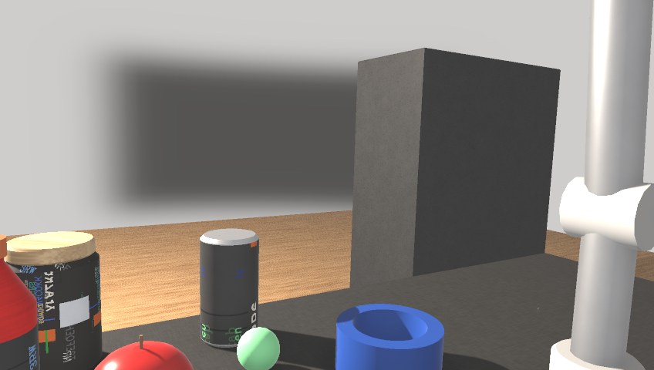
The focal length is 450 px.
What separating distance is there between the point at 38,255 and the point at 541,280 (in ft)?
2.39

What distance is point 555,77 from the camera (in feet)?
7.01

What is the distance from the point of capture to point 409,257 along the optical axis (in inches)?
71.88

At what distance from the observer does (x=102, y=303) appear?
2539mm

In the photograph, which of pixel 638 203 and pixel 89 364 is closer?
pixel 638 203

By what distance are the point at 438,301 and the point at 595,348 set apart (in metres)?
0.26

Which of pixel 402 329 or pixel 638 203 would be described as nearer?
pixel 638 203

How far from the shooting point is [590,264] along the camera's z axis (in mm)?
415

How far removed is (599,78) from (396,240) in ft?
5.05

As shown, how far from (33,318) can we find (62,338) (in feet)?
0.36

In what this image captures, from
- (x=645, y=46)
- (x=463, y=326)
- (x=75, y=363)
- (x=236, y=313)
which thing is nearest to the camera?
(x=645, y=46)

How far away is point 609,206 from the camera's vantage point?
15.49 inches

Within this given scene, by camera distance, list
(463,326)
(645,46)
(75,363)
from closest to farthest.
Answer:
(645,46), (75,363), (463,326)

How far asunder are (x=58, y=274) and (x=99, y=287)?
0.169 feet

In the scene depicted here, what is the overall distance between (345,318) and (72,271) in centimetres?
26.6

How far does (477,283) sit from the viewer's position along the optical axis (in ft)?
2.45

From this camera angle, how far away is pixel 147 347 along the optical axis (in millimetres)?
343

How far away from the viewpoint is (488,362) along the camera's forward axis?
48.5 cm

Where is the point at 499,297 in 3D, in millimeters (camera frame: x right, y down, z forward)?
(260, 170, 682)

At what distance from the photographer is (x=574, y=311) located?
1.427 ft

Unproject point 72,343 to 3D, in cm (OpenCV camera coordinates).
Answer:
(-23.7, 14.8, 42.2)

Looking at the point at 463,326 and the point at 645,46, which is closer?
the point at 645,46

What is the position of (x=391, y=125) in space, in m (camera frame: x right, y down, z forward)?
(0.271, -0.251, 1.899)
